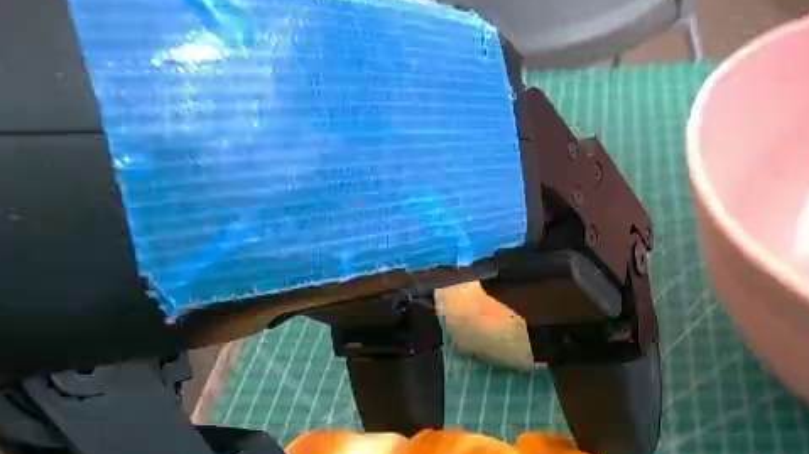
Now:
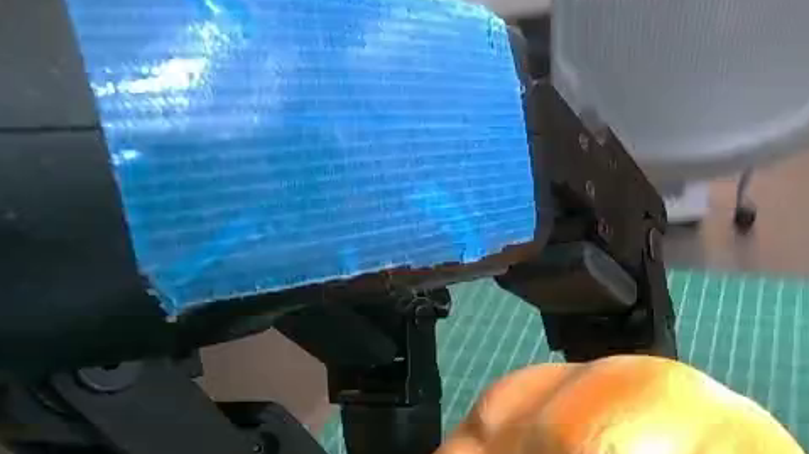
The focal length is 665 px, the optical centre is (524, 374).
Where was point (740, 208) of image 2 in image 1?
hidden
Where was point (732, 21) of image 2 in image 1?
out of view
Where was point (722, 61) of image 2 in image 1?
out of view
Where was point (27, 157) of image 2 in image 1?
on the gripper
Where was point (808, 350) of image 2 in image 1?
[670, 110]
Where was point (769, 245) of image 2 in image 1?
hidden
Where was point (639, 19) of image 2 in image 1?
out of view
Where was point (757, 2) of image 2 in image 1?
out of view
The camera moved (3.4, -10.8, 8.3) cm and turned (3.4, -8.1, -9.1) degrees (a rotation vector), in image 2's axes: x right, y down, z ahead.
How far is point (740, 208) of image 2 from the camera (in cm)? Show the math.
In image 1: hidden, so can't triangulate
Depth by eye ≈ 141.5 cm
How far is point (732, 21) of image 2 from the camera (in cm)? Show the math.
In image 1: out of view, so can't triangulate
Depth by eye ≈ 73.1 cm
